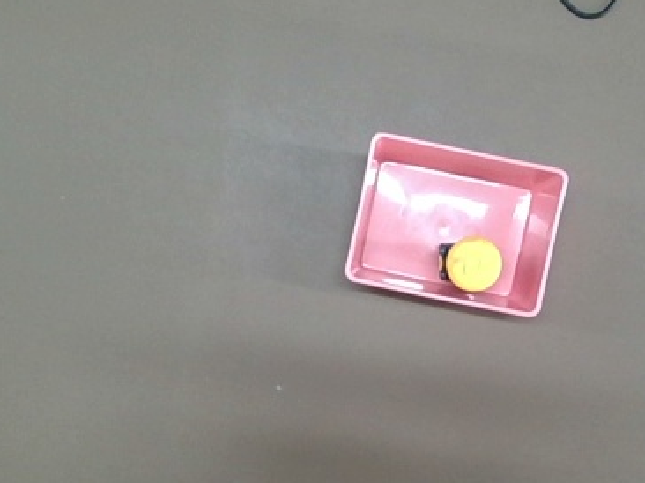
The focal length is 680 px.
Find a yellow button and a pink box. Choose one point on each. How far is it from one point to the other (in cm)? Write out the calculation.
Yellow button: at (473, 261), depth ≈ 48.1 cm
Pink box: at (430, 193), depth ≈ 55.8 cm
Gap across the image ≈ 6.3 cm
Depth gap = 55.8 - 48.1 = 7.7 cm
Straight-line distance = sqrt(gap across the image^2 + depth gap^2) = sqrt(6.3^2 + 7.7^2) = 9.9 cm
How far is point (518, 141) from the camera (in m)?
0.556
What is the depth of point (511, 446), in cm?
57.0
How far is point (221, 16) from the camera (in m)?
0.553
